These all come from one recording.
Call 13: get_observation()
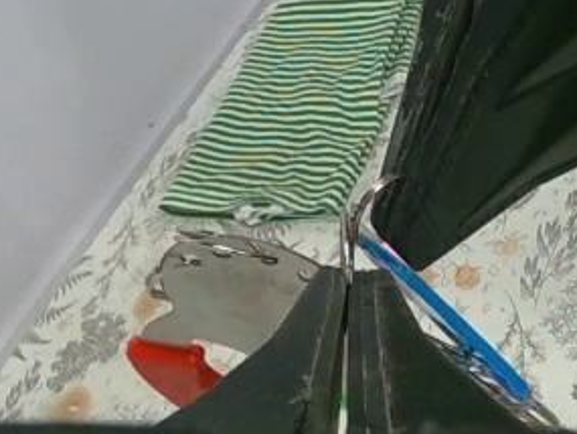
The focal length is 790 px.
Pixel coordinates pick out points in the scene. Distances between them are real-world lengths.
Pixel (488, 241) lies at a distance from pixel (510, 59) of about 46.2 centimeters.
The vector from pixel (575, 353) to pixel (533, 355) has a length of 2.8 centimeters.
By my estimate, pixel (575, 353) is 49.8 centimeters from the camera.
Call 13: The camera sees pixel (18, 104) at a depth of 74.3 centimeters.
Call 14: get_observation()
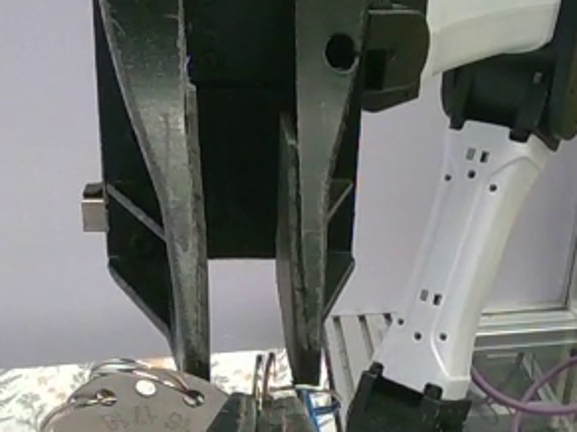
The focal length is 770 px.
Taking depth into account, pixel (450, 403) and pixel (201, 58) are 40.2 centimeters apart.
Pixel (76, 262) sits 85.9 centimeters from the camera.
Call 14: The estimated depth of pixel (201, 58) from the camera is 20.3 centimeters.
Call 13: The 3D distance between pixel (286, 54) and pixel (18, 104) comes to 26.1 centimeters.
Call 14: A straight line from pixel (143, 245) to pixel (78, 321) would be 71.7 centimeters long.
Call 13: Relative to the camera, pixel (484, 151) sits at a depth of 14.4 centimeters.
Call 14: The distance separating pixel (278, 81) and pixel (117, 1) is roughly 4.7 centimeters.
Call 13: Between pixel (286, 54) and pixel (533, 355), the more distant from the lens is pixel (286, 54).
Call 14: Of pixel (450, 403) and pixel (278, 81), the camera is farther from pixel (450, 403).
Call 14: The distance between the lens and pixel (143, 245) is 21.2 centimeters.
